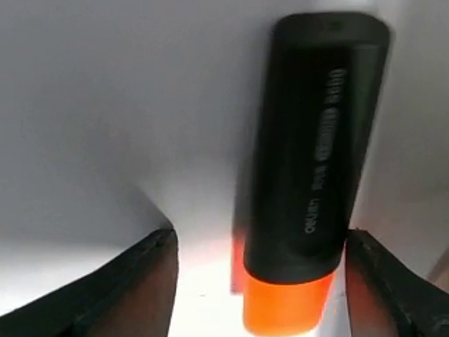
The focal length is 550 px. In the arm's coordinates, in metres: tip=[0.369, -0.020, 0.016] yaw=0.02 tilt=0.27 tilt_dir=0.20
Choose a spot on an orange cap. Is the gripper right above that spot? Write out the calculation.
Orange cap: at (286, 309)
Spot straight below the gripper: (257, 240)
Error right in the picture ≈ 0.005 m
Error up in the picture ≈ -0.017 m
Picture right, in the arm's axes = (cos(yaw), sin(yaw)) = (cos(0.02), sin(0.02)) = (1.000, 0.020)
Picture up, in the arm's axes = (-sin(yaw), cos(yaw)) = (-0.020, 1.000)
Move = error right × picture right + error up × picture up = 0.005 × (1.000, 0.020) + (-0.017) × (-0.020, 1.000) = (0.005, -0.017) m
New position = tip + move = (0.369, -0.020) + (0.005, -0.017) = (0.374, -0.037) m
Distance to move = √(0.005² + (-0.017)²) = 0.018 m
Lined up (within 0.02 m)? 0.018 < 0.02, so yes
